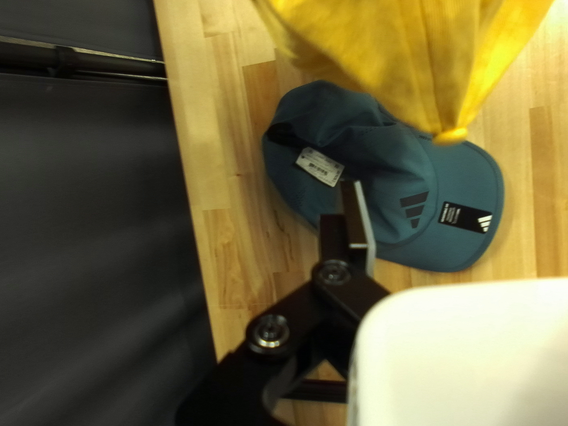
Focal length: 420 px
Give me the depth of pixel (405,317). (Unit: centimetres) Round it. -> 7
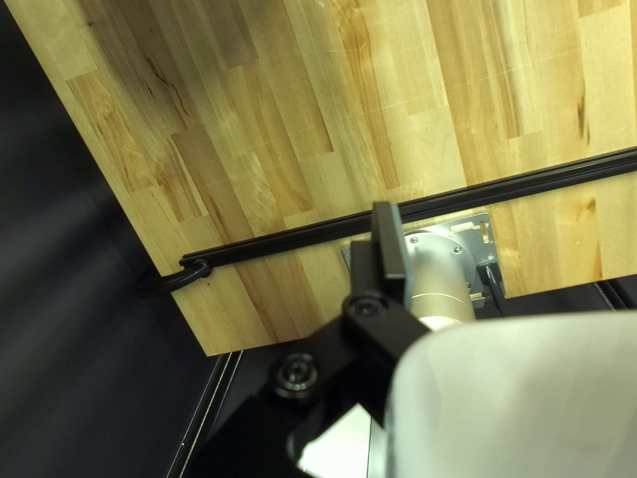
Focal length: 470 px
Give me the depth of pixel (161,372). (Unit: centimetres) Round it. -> 80
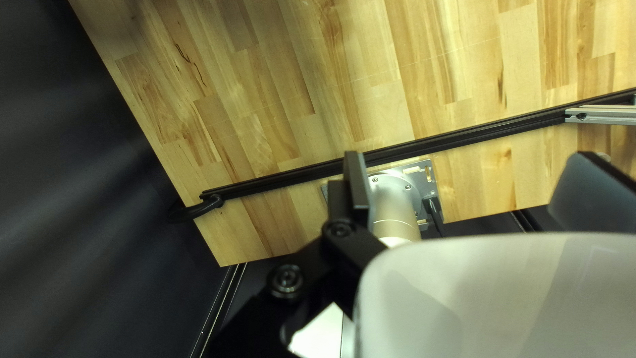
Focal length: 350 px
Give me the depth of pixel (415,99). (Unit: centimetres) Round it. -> 52
